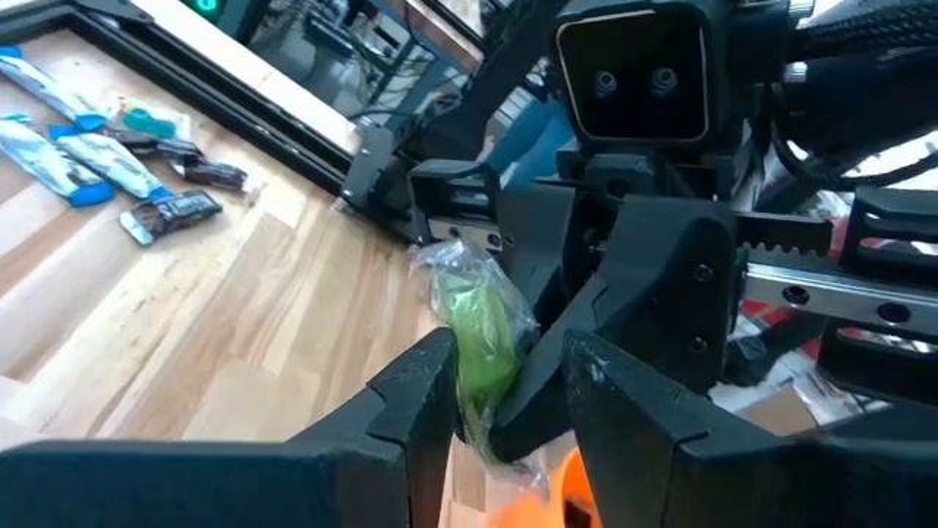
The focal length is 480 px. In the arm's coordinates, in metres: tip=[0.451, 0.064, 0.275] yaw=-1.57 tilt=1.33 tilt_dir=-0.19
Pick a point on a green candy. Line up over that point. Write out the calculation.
Green candy: at (484, 341)
Going straight down, the gripper lands at: (499, 364)
Offset right in the picture ~ -0.006 m
Offset up in the picture ~ 0.003 m
Picture right, in the arm's axes = (cos(yaw), sin(yaw)) = (cos(-1.57), sin(-1.57)) = (0.001, -1.000)
Picture up, in the arm's axes = (-sin(yaw), cos(yaw)) = (1.000, 0.001)
Move = offset right * picture right + offset up * picture up = -0.006 * (0.001, -1.000) + 0.003 * (1.000, 0.001) = (0.003, 0.006) m
Target = tip + move = (0.451, 0.064) + (0.003, 0.006) = (0.454, 0.070) m
Length of the move = sqrt(0.003**2 + 0.006**2) = 0.007 m
Lined up before moving (within 0.02 m)? 0.007 < 0.02, so yes
